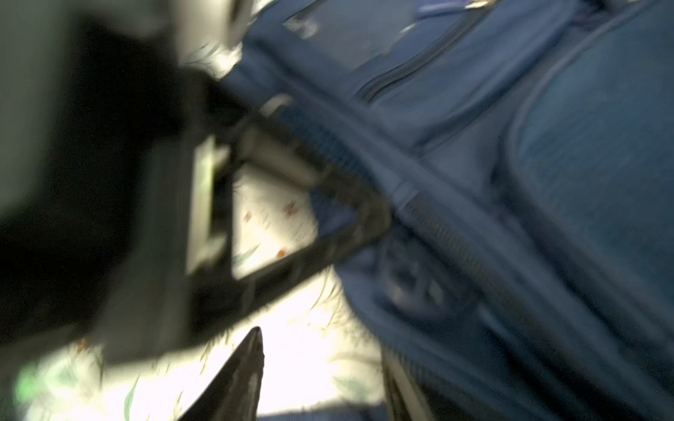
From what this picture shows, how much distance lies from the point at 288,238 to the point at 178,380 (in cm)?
12.7

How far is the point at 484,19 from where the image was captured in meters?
0.16

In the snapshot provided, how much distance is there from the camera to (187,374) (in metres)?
0.18

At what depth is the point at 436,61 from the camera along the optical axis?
0.514ft

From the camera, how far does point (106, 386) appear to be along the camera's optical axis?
0.619 ft

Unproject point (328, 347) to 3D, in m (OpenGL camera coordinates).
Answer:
(0.002, -0.092, -0.162)

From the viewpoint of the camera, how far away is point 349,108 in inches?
6.07

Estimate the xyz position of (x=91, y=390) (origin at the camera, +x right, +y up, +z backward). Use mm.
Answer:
(-187, -141, -190)

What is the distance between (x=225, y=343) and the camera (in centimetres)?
18.0

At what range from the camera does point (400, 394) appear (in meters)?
0.09

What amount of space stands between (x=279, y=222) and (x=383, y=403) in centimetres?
14.1

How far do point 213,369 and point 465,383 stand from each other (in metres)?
0.17

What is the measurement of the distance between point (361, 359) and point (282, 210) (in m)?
0.12

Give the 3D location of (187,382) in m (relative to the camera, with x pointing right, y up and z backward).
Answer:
(-0.101, -0.123, -0.175)

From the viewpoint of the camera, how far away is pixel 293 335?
17.1 cm

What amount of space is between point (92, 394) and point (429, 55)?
351mm

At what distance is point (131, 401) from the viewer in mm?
179
